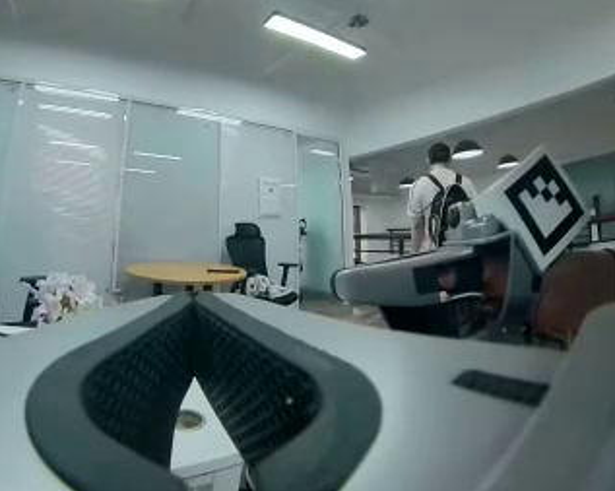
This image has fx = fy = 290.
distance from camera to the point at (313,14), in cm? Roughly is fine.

281 cm

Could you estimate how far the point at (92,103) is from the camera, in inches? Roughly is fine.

78 in

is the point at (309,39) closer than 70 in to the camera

no

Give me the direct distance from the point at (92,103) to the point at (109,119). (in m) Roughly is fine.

0.24 m

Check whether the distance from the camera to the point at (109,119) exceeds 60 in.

yes

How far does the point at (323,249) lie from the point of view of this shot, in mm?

4355 mm

